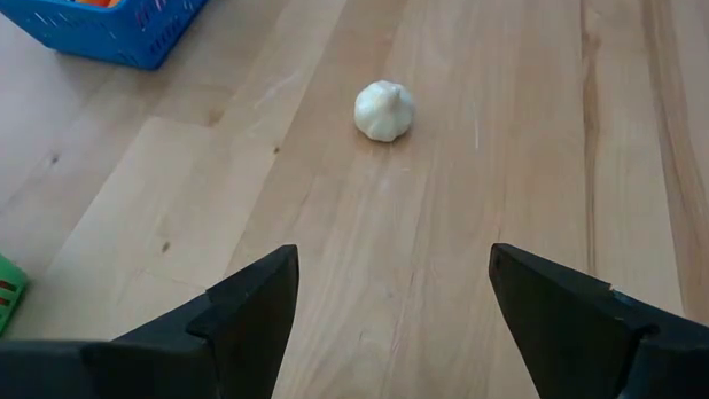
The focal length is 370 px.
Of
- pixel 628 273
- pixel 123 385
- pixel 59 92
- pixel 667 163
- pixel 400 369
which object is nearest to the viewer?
pixel 123 385

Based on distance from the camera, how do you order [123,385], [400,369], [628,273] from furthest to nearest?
[628,273] > [400,369] > [123,385]

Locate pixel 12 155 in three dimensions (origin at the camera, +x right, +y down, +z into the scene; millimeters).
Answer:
(-212, -27, 231)

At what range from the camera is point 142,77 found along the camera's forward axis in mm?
263

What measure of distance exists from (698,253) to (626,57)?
15.6cm

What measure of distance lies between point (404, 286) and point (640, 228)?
0.465ft

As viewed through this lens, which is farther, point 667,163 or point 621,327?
point 667,163

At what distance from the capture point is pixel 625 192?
0.721ft

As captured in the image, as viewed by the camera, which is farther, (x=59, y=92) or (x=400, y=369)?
(x=59, y=92)

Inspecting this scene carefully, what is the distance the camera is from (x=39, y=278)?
0.19m

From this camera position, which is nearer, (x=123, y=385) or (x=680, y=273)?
(x=123, y=385)

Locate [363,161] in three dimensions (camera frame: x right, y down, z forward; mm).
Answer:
(5, -24, 230)

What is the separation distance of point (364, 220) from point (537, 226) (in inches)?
3.88

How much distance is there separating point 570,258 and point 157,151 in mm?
251

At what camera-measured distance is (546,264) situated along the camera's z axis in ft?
0.29

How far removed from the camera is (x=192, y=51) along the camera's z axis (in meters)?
0.28

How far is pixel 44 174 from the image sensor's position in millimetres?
224

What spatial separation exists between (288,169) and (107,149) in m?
0.12

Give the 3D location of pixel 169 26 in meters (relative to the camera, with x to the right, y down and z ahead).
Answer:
(-0.131, -0.122, 0.263)

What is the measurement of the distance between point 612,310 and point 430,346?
0.409 feet

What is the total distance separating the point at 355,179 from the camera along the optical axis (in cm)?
22.4

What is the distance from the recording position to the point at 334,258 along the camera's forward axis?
0.20 m

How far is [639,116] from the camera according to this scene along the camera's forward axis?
0.25m
